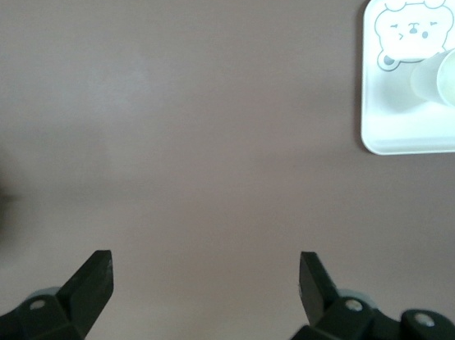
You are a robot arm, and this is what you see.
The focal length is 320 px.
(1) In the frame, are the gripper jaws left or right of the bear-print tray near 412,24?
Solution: Left.
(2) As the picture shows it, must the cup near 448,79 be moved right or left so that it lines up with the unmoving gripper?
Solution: Left.
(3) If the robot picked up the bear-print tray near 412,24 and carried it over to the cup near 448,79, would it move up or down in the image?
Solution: Down.
